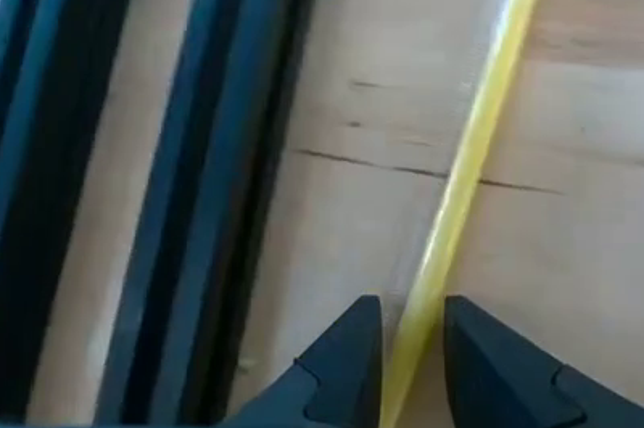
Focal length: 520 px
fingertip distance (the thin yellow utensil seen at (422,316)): 0.3 cm
